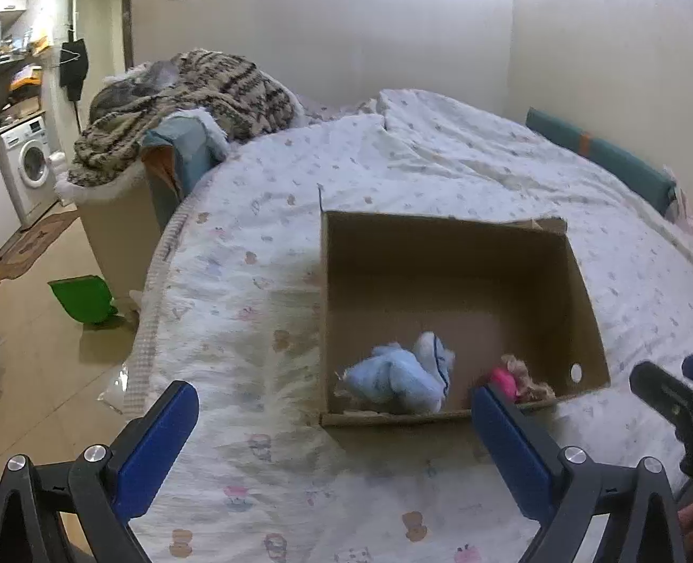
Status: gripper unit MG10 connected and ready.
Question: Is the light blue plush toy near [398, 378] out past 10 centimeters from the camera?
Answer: yep

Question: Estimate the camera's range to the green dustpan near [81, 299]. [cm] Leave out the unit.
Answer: 85.1

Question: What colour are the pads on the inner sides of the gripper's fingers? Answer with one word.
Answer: Blue

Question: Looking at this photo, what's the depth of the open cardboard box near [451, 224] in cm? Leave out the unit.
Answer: 31.4

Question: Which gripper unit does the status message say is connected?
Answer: The connected gripper unit is MG10.

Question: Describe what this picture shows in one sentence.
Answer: A gripper with two fingers faces an open cardboard box holding a few soft items on a bed with a patterned white sheet, with a washing machine in the background.

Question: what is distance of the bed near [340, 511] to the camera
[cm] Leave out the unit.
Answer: 22.1

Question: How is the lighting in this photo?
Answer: Soft, fairly dim indoor light

